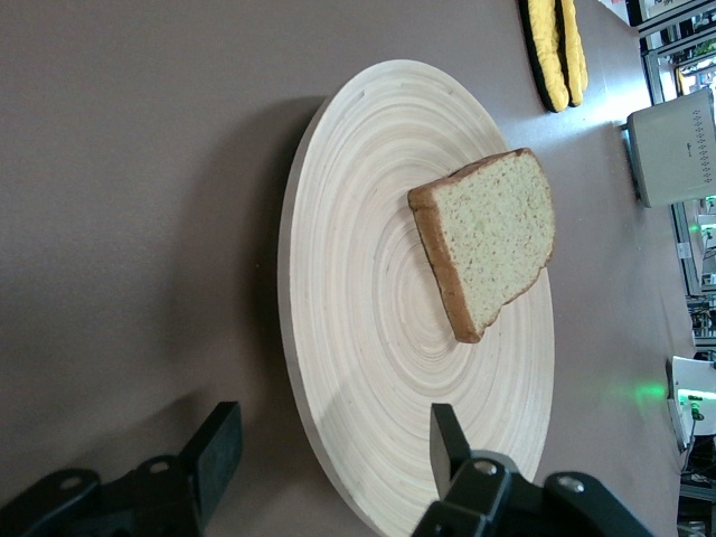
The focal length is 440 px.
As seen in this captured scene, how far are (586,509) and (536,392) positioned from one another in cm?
29.5

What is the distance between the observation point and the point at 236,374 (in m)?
0.198

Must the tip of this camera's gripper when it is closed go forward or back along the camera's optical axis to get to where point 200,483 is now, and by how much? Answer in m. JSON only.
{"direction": "back", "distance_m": 0.046}

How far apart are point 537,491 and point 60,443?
0.493 ft

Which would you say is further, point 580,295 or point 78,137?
point 580,295

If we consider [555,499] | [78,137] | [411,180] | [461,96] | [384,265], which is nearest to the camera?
[555,499]

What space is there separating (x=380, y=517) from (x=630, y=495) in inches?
26.65

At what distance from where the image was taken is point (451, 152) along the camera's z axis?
0.323 meters

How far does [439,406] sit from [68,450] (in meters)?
0.128

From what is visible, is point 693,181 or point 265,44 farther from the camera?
point 693,181

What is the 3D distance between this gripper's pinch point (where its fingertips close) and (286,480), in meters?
0.067

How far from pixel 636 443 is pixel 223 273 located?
0.834 meters

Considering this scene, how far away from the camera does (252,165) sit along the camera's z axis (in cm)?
22.0

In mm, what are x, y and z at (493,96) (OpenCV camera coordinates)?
(145, -193, 472)

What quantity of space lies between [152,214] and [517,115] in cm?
46.7

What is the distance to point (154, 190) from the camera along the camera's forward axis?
0.591 feet

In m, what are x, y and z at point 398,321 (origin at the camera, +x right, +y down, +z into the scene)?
(0.023, 0.030, 0.271)

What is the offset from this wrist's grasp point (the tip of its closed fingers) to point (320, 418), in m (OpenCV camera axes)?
(-0.006, -0.003, 0.012)

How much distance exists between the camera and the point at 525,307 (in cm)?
38.3

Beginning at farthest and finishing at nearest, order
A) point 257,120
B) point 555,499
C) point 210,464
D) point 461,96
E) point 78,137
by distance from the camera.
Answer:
point 461,96, point 257,120, point 78,137, point 210,464, point 555,499

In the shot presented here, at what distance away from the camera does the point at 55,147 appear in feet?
0.508

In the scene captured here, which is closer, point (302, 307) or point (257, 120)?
point (302, 307)

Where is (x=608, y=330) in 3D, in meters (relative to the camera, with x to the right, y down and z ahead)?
(0.403, 0.094, 0.705)

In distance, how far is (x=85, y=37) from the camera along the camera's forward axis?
0.167 meters

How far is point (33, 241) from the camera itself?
14.6 centimetres

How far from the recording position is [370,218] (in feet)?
0.844

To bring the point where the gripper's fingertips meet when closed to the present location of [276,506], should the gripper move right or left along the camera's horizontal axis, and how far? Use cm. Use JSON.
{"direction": "left", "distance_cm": 3.0}
